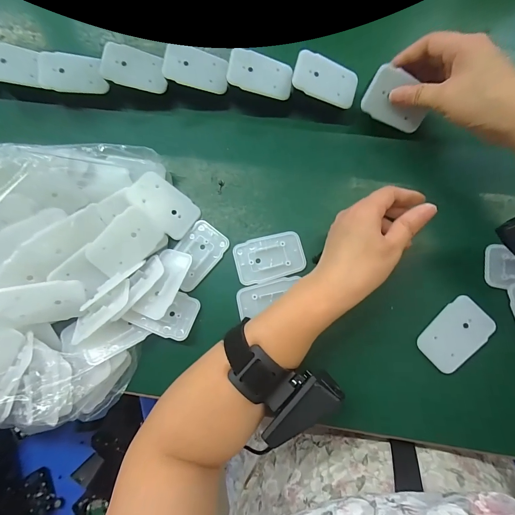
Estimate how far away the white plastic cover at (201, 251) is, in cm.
30.8
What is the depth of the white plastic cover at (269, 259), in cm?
30.6
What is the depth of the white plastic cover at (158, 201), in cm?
30.3
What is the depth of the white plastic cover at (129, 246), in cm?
29.1
